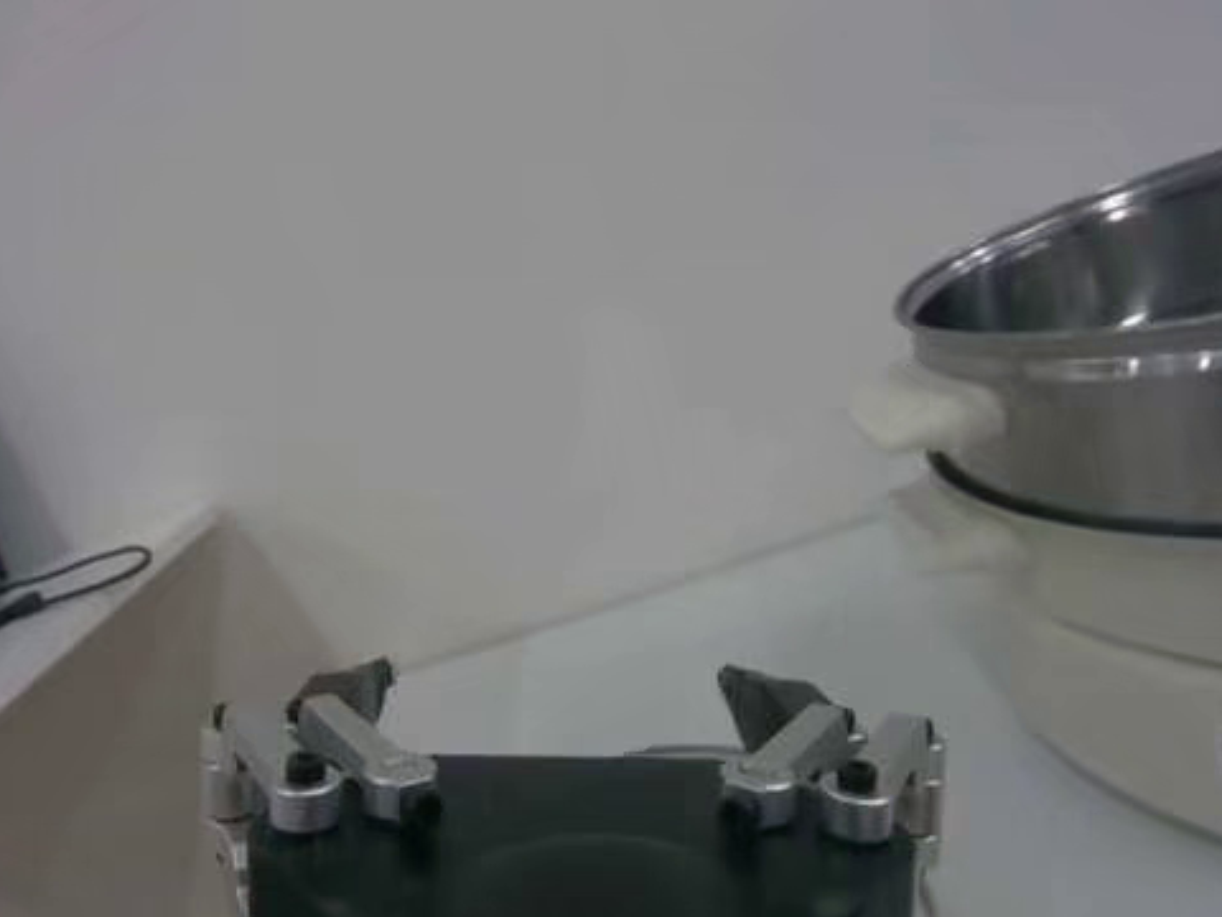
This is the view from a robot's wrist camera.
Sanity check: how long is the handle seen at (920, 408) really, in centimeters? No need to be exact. 6
